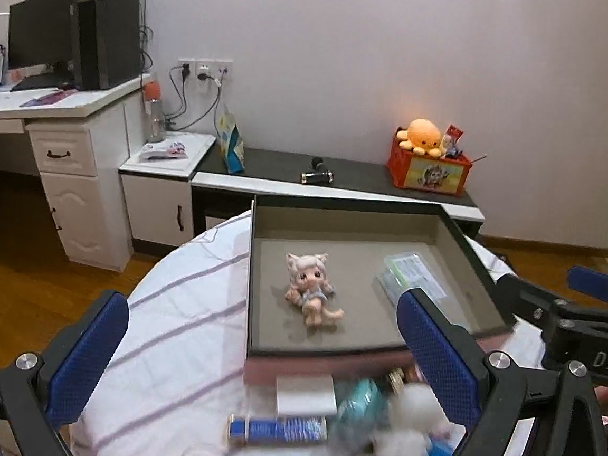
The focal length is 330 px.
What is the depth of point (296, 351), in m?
0.23
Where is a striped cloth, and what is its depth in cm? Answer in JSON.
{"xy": [151, 427], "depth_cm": 20.6}
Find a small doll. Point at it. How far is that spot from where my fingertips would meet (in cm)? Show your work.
Where the fingertips would meet: at (258, 282), depth ≈ 13.1 cm
Small doll: at (310, 292), depth ≈ 31.3 cm
Forward = object depth - fingertip depth = 31.3 - 13.1 = 18.2 cm
Right of the fingertips ≈ 5.1 cm
Down from the fingertips ≈ 5.9 cm
Straight-line distance = √(forward² + right² + down²) = √(18.2² + 5.1² + 5.9²) = 19.8 cm
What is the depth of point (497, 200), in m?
1.41
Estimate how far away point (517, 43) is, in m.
1.01
